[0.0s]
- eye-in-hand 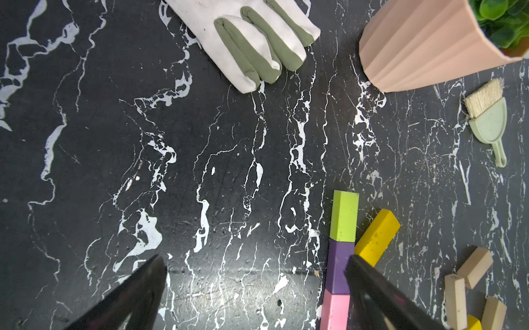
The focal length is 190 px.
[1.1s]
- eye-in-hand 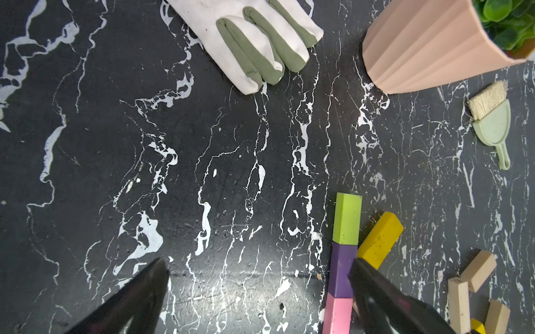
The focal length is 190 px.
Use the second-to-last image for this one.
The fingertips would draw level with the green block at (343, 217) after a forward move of 4.7 in.
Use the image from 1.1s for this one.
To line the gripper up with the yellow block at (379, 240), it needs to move 6.3 in right.
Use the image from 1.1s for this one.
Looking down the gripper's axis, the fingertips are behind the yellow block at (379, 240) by 4.8 in.
